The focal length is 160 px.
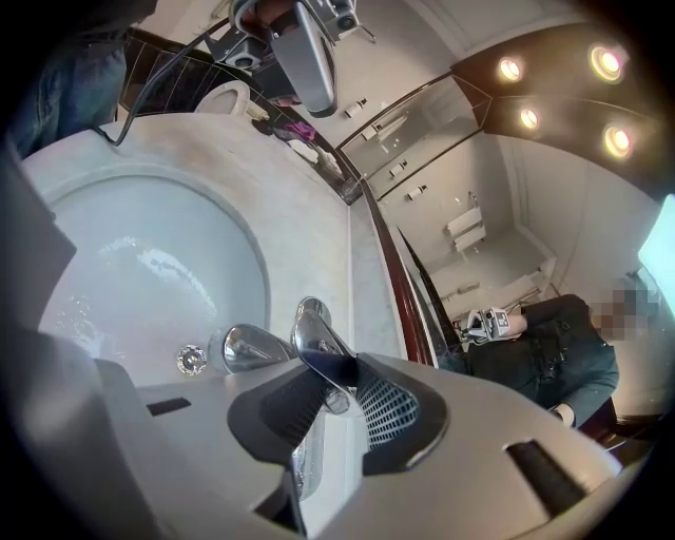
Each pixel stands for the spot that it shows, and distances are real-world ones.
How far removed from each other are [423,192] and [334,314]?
1351 mm

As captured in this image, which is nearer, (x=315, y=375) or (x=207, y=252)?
(x=315, y=375)

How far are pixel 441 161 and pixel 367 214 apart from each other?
105.1cm

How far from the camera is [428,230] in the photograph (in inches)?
54.33

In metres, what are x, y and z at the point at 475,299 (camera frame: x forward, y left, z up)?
(1.259, -1.306, -0.258)

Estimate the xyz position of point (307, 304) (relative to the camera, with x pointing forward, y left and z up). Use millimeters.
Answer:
(241, 50, -50)

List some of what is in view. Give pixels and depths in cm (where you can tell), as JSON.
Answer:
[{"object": "faucet lever", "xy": [317, 341]}, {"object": "spout", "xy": [250, 347], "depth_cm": 9.3}, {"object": "sink", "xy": [128, 212]}]

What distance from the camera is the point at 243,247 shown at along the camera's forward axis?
212 millimetres

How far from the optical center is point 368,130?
0.926 meters

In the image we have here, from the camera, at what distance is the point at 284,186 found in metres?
0.383

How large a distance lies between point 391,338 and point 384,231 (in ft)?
0.949

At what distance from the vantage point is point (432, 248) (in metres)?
1.502

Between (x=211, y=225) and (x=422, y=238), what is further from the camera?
(x=422, y=238)

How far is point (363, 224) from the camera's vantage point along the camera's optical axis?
54.0 centimetres

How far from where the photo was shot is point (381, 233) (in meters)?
0.420

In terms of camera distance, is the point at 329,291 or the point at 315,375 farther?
the point at 329,291

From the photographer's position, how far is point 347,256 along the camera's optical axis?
1.486 feet

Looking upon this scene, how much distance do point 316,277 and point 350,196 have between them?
624 millimetres
